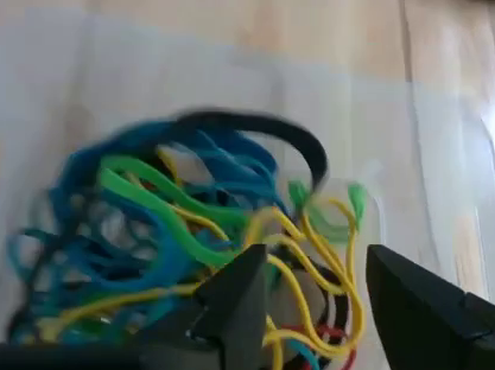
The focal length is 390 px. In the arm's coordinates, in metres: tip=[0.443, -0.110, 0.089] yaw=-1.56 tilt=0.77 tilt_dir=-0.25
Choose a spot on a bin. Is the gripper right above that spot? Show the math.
Bin: at (445, 166)
Going straight down, the gripper lands at: (273, 298)
Gap right in the picture ≈ 0.123 m
Gap up in the picture ≈ 0.096 m
Picture right, in the arm's axes = (cos(yaw), sin(yaw)) = (cos(-1.56), sin(-1.56)) = (0.011, -1.000)
Picture up, in the arm's axes = (-sin(yaw), cos(yaw)) = (1.000, 0.011)
Move = gap right × picture right + gap up × picture up = 0.123 × (0.011, -1.000) + 0.096 × (1.000, 0.011) = (0.097, -0.122) m
Goal = tip + move = (0.443, -0.110) + (0.097, -0.122) = (0.540, -0.232) m
Length of the move = √(0.097² + (-0.122)²) = 0.156 m
Lined up (within 0.02 m)? 0.156 ≥ 0.02, so no
